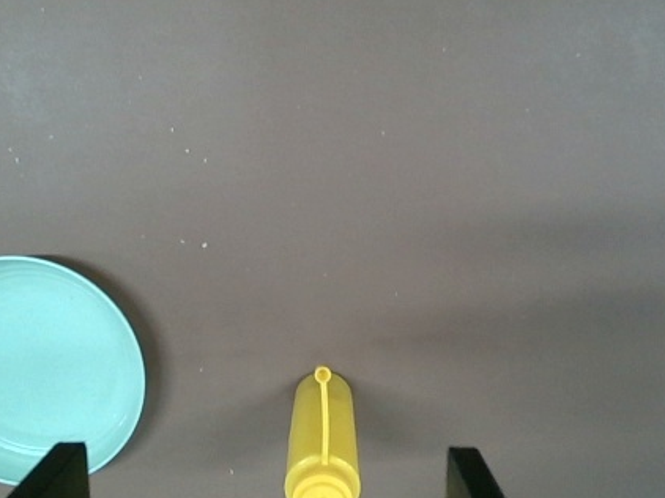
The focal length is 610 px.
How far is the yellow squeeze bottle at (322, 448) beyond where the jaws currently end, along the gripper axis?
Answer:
22.3 cm
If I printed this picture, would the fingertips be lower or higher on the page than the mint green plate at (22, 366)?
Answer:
lower
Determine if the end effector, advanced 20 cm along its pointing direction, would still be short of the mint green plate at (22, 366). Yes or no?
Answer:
yes
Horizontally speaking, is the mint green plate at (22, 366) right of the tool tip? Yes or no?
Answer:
no
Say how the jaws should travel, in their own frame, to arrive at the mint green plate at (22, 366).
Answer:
23.3 cm left / 8.9 cm down / 34.3 cm forward
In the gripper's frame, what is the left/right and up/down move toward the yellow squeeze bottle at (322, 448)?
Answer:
1.8 cm right / 10.4 cm down
